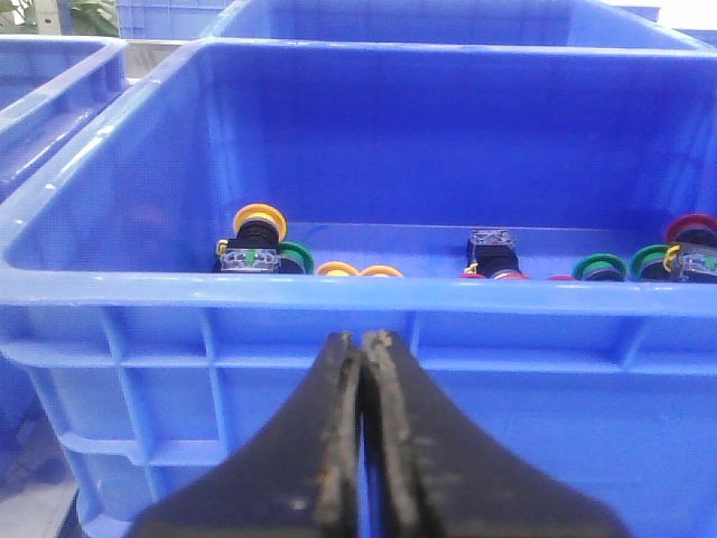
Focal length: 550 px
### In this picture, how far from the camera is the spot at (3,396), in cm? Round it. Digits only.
26

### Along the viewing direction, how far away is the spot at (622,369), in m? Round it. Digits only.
0.18

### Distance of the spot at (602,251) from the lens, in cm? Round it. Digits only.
48

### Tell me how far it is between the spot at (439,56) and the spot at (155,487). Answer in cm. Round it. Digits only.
34

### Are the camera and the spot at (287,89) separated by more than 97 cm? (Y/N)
N

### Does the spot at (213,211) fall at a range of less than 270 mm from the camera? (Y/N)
N

